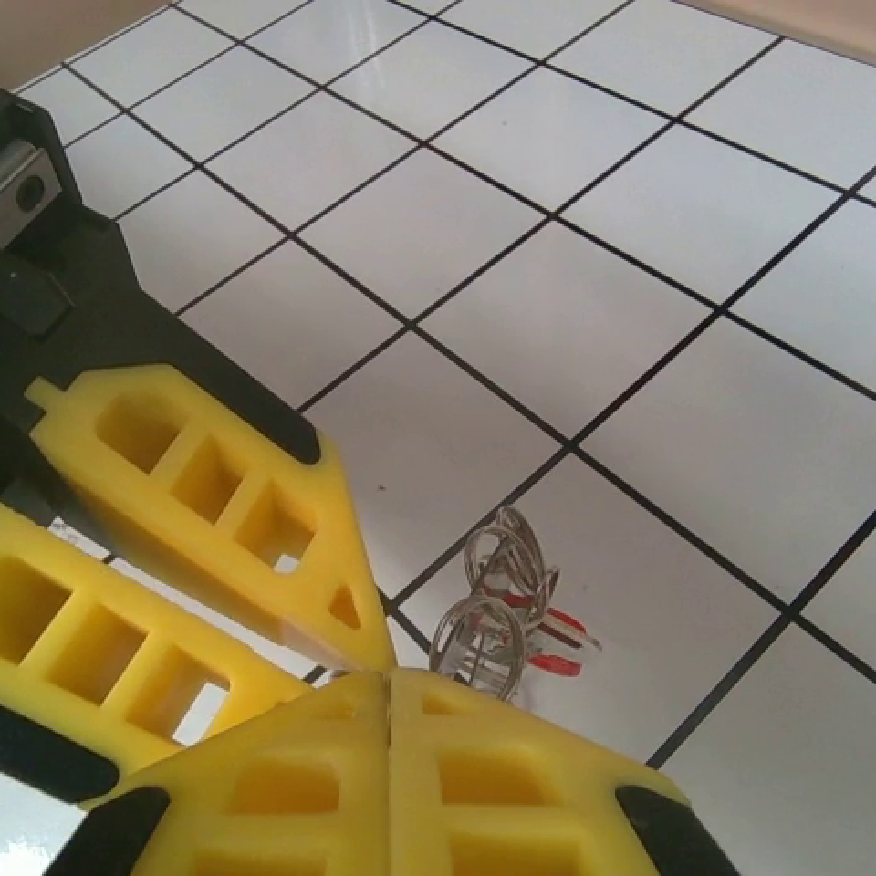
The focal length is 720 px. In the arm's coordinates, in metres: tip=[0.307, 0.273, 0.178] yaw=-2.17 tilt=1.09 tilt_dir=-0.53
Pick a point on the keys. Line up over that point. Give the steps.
Keys: pixel (557, 639)
Where the gripper would land: (462, 858)
Gap right in the image ~ 0.039 m
Gap up in the image ~ 0.068 m
Image right, in the arm's axes = (cos(yaw), sin(yaw)) = (cos(-2.17), sin(-2.17)) = (-0.564, -0.826)
Image up, in the arm's axes = (-sin(yaw), cos(yaw)) = (0.826, -0.564)
Move = gap right * image right + gap up * image up = 0.039 * (-0.564, -0.826) + 0.068 * (0.826, -0.564) = (0.034, -0.071) m
Target = tip + move = (0.307, 0.273) + (0.034, -0.071) = (0.341, 0.202) m
Distance to move = sqrt(0.034**2 + (-0.071)**2) = 0.079 m
Lined up to begin with (within 0.02 m)? 0.079 >= 0.02, so no
